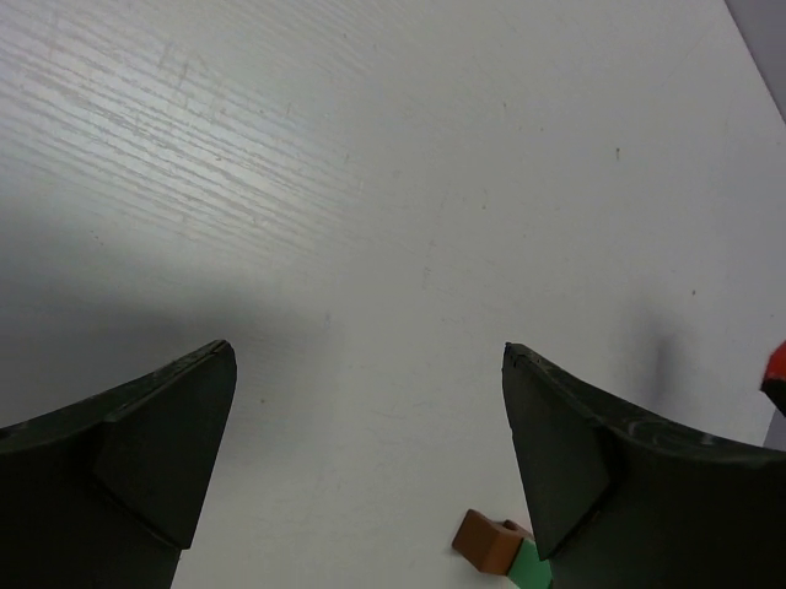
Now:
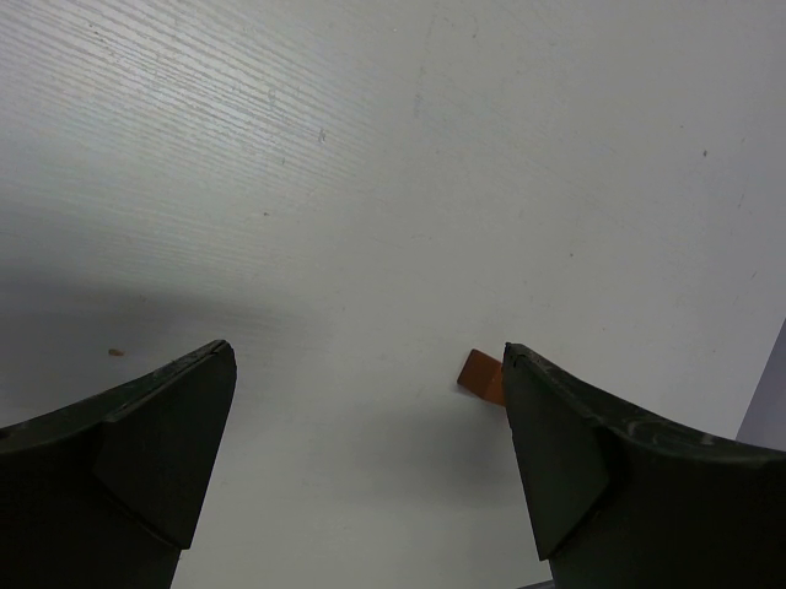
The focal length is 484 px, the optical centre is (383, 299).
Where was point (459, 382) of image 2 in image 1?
[454, 546]
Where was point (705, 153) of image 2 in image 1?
[694, 293]
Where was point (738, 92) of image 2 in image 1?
[722, 235]
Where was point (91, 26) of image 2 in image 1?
[91, 232]
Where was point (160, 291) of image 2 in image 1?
hidden
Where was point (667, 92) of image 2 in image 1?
[660, 241]
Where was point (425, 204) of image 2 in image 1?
[428, 372]
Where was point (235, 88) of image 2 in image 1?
[240, 280]
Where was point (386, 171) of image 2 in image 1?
[390, 344]
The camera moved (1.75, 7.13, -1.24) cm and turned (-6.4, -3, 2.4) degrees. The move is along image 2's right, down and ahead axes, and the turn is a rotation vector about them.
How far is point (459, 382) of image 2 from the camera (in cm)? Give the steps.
In image 1: (454, 546)
Lens distortion: small
With the camera's turn undone = (454, 546) rotated by (6.4, 3, -2.4) degrees = (485, 480)
Parallax in y = 480 - 382 = 98 px
Pixels from centre = 480 - 299 = 181 px
Depth = (focal length * move down - pixels from centre * move ahead) / parallax = (484 * 7.13 - 181 * (-1.24)) / 98 = (3450.92 - (-224.44)) / 98 = 3675.36 / 98 = 37.5 cm
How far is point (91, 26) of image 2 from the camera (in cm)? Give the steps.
In image 1: (91, 232)
Lens distortion: small
With the camera's turn undone = (91, 232) rotated by (6.4, 3, -2.4) degrees = (115, 190)
Parallax in y = 190 - 26 = 164 px
Pixels from centre = 190 - 299 = -109 px
Depth = (focal length * move down - pixels from centre * move ahead) / parallax = (484 * 7.13 - (-109) * (-1.24)) / 164 = (3450.92 - 135.16) / 164 = 3315.76 / 164 = 20.2 cm
